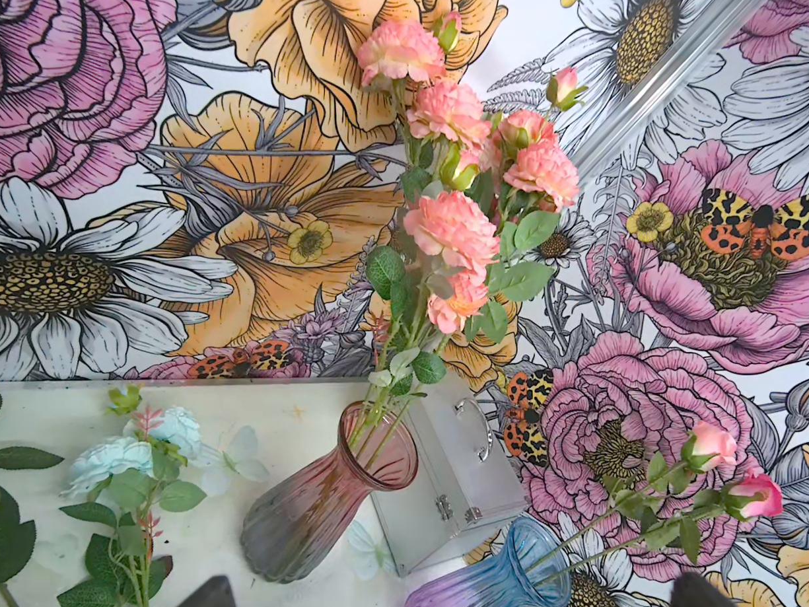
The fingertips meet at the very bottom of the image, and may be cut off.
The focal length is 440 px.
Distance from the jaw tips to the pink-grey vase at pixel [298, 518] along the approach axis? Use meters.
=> around 0.289 m
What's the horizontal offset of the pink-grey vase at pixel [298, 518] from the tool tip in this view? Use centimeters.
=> left 17.3 cm
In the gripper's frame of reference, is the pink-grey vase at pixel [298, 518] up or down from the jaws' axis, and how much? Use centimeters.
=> down 27.9 cm
